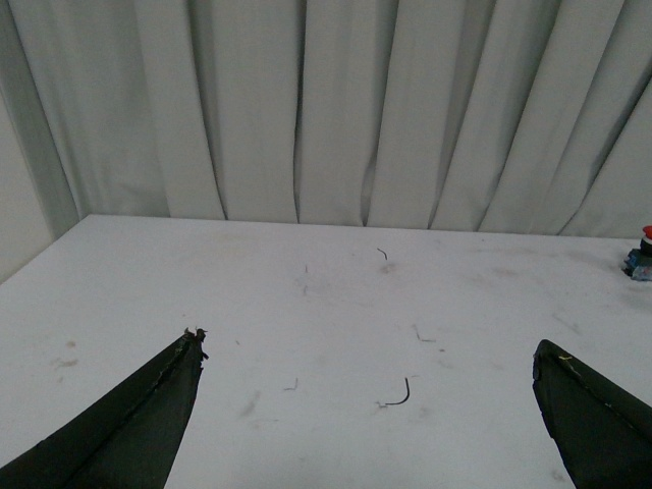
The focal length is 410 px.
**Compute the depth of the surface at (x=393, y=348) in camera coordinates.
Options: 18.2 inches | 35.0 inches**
18.2 inches

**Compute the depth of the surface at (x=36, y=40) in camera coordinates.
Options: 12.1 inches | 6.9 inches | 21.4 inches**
21.4 inches

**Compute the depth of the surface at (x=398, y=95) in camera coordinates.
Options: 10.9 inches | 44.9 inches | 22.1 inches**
22.1 inches

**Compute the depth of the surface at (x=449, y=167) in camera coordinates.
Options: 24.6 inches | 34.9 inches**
24.6 inches

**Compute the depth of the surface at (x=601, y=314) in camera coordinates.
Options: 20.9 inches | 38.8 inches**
20.9 inches

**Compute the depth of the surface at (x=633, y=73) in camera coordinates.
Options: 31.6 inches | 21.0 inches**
21.0 inches

